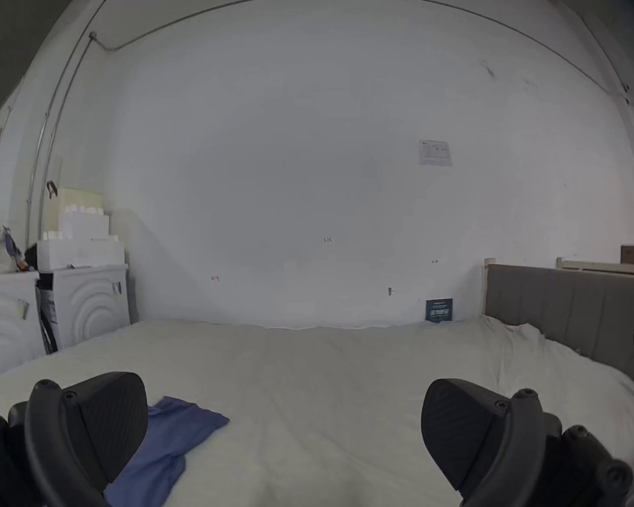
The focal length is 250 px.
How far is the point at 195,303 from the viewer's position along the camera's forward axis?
52.38 inches

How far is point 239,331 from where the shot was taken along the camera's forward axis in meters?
1.113

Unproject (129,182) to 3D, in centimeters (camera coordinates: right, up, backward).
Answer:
(-131.0, 53.1, -135.4)

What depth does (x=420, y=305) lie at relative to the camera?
51.37 inches

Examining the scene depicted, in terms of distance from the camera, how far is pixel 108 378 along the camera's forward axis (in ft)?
0.177

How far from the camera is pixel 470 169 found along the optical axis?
130.0cm

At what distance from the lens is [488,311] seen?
3.748 feet

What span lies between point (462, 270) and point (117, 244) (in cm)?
211.6

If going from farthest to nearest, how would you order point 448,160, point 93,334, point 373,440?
point 448,160 → point 93,334 → point 373,440

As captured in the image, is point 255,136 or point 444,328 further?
point 255,136

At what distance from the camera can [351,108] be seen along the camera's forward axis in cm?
132.2

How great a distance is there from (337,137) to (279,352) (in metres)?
1.170

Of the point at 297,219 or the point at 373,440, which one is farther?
the point at 297,219

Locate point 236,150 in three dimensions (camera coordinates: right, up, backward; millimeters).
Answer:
(-468, 626, -1339)

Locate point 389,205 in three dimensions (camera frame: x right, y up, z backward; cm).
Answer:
(40.4, 26.8, -131.5)

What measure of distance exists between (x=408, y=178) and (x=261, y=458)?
4.607 feet

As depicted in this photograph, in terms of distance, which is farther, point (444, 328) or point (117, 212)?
point (117, 212)

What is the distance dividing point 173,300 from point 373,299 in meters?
1.207

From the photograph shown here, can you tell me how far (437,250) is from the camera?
1307mm

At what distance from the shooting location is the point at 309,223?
1.325 m

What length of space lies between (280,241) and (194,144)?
0.865 meters

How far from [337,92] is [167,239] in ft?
4.624

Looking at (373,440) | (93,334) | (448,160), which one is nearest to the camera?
(373,440)
